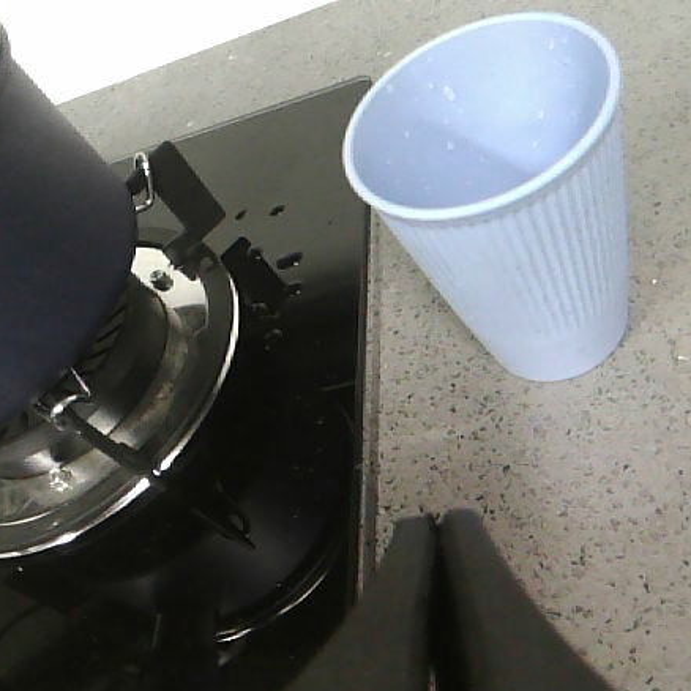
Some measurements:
[request] Would the gripper have to move left or right to meet the pale blue ribbed cup seen at (513, 205)? Use a full sentence.
[reply] Horizontally, the pale blue ribbed cup seen at (513, 205) is offset from the gripper to the right.
[request] In this picture, how far from the camera is the pale blue ribbed cup seen at (513, 205) (inches)? Use a full sentence.
[reply] Looking through the camera, the pale blue ribbed cup seen at (513, 205) is about 8.0 in away.
[request] relative position of the pot seen at (13, 239) wrt fingertips in gripper coords
[inches] Use a full sentence.
[reply] Reaching the pot seen at (13, 239) means the fingers travel 5.4 in to the left, 0.8 in up and 6.0 in forward.
[request] Should the gripper go up or down in the onboard camera view so it's aimed squarely at the pale blue ribbed cup seen at (513, 205)? Use a full sentence.
[reply] Aiming the end effector at the pale blue ribbed cup seen at (513, 205) requires, in the camera image, a move up.
